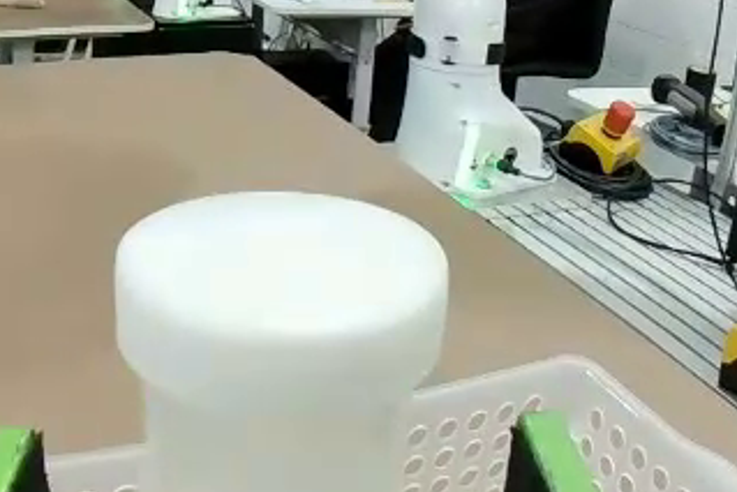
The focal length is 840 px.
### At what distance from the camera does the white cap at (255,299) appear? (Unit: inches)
Maybe 4.3 inches.

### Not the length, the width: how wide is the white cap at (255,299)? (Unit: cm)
Approximately 4.6 centimetres.

